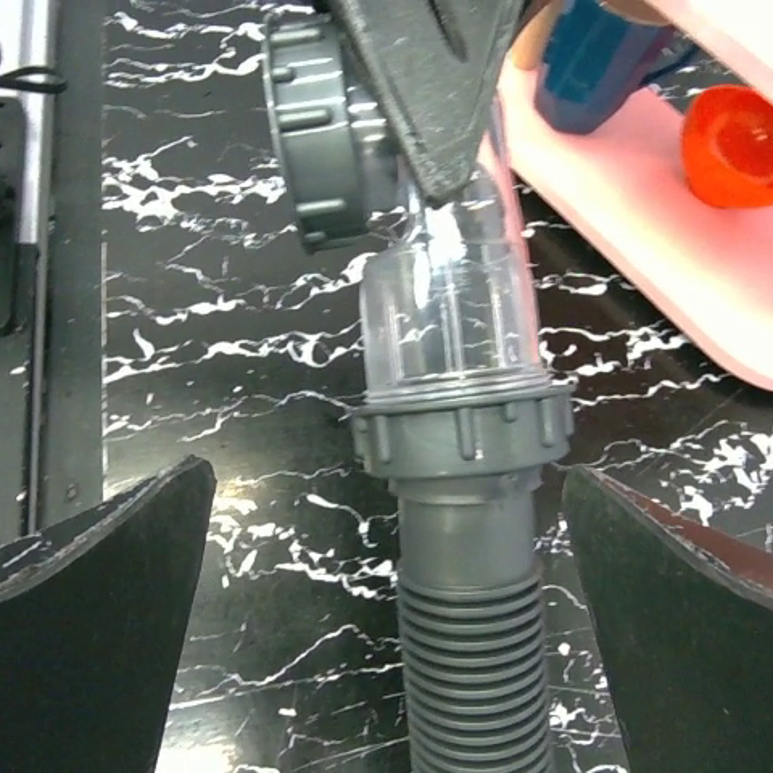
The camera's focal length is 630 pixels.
How far forward must the end effector still travel before its fingertips draw level with the translucent fitting at [450, 306] in inches? Number only. Answer: 1.8
Which way must you shift to be aligned with the translucent fitting at [450, 306]: left or right? Answer: right
what's the side-to-side gap from the fingers to the ribbed hose at [471, 643]
In inches, please. Answer: right by 0.9
How far back from the lens is the ribbed hose at [471, 643] in inches? Number only. Answer: 6.7
